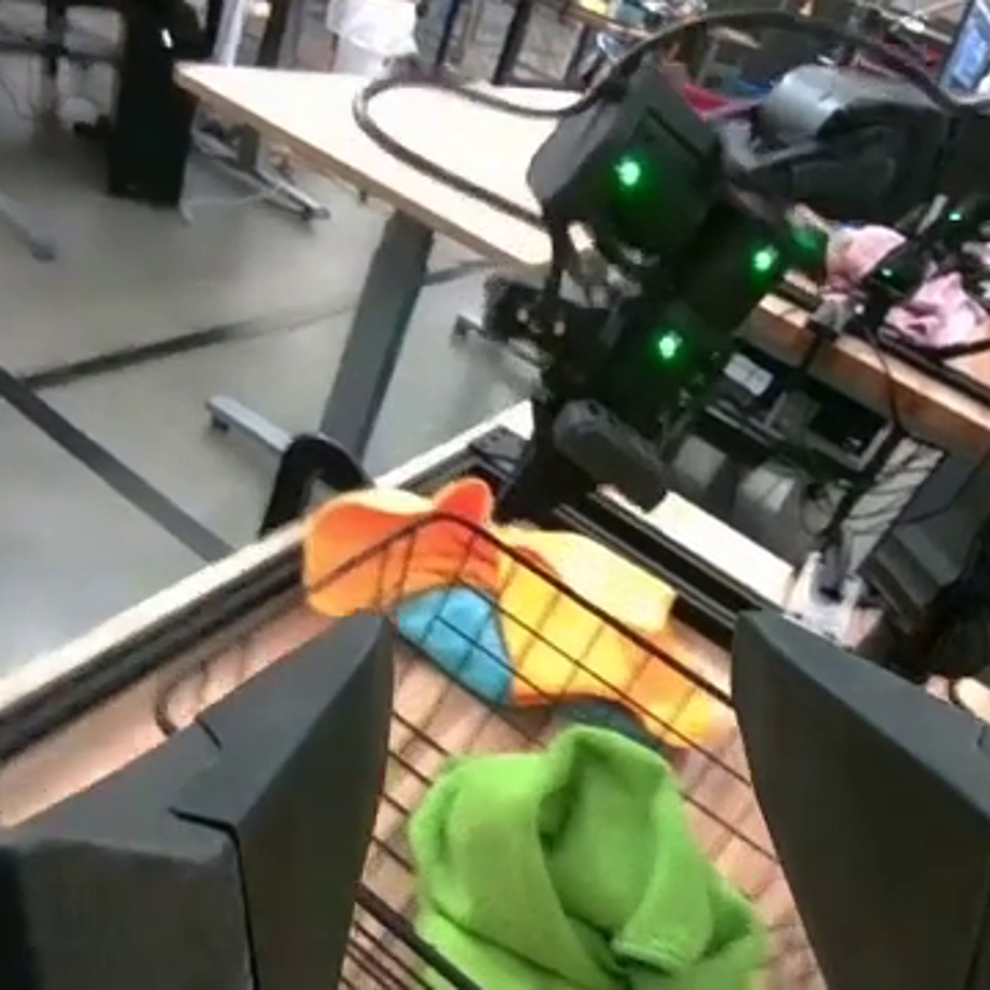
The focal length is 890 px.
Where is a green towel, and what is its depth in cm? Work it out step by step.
Pixel: (576, 895)
Edges: (413, 857), (705, 857)
Apparent span = 705 − 413 = 292 px
True span ≈ 12.5 cm
Depth = focal length × true span / apparent span = 890 × 12.5 / 292 = 38.1 cm
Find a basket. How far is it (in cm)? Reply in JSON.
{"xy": [446, 724], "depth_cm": 54.6}
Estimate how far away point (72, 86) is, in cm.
353.0
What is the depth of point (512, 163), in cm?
186.2
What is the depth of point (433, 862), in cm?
37.4
